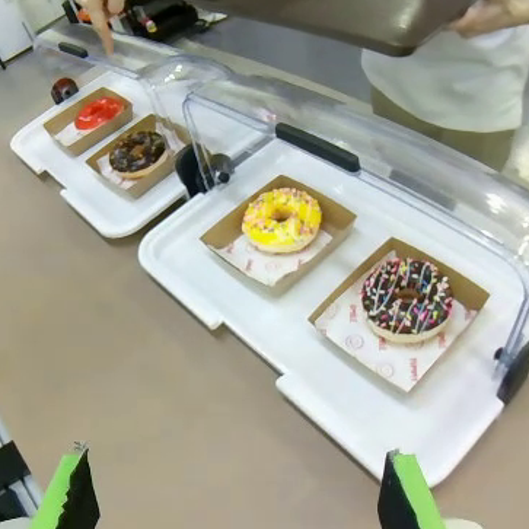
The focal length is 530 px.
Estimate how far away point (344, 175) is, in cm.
66.0
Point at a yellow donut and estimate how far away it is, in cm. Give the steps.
Location: (283, 219)
Endpoints: (244, 220), (321, 220)
Size in pixels = 321 - 244 = 77 px
Real size ~ 9.2 cm
Distance = focal length * real size / size in pixels = 530 * 9.2 / 77 = 63.3 cm
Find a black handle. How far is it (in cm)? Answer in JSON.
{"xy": [315, 146], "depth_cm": 41.9}
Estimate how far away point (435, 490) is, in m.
0.422
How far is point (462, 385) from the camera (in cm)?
45.8
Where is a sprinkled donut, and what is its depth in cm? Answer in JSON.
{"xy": [405, 293], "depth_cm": 49.8}
